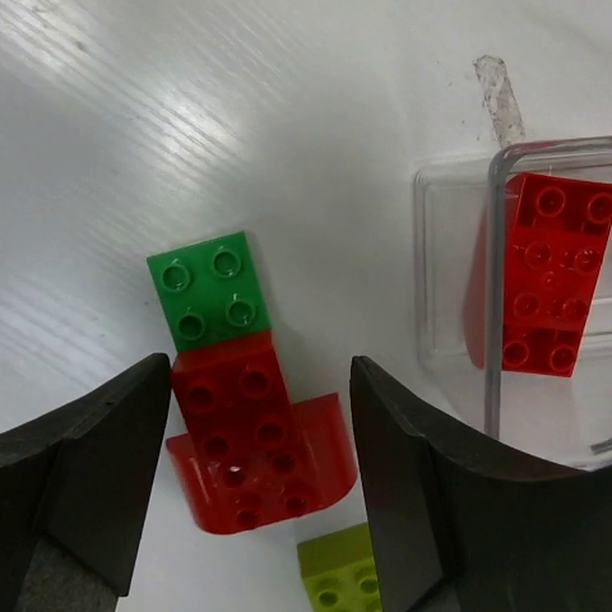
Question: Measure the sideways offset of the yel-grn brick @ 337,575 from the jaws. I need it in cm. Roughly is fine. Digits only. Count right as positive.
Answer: 3

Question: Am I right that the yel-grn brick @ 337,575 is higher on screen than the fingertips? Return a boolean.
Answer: false

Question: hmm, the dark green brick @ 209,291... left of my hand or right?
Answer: left

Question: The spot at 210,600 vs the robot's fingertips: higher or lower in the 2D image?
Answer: lower

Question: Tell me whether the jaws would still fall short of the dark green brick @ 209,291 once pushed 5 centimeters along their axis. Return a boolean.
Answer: false

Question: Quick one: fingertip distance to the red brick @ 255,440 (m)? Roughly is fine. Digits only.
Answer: 0.02

